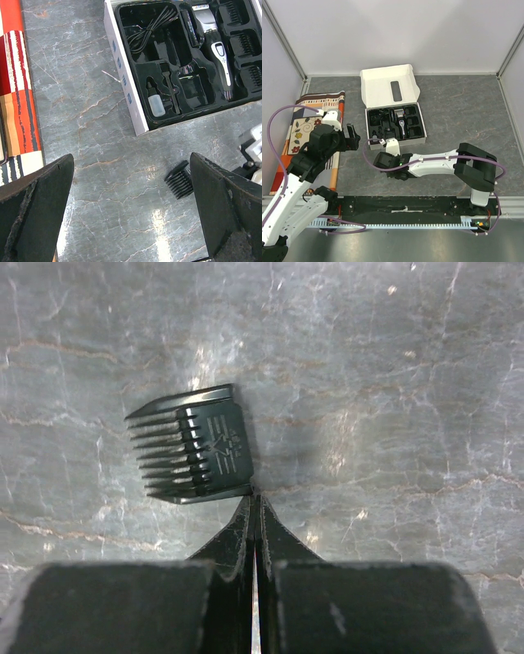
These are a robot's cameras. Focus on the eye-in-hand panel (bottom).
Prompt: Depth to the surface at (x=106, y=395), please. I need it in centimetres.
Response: 14.5 centimetres

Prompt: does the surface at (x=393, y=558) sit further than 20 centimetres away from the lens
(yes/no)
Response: no

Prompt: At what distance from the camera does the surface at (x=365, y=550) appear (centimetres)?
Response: 15.5 centimetres

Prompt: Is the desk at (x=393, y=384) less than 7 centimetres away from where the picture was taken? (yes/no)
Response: no

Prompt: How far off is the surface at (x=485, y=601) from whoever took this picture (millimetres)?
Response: 157 millimetres

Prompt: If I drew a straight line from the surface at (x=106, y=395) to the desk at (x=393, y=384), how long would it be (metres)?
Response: 0.127 metres

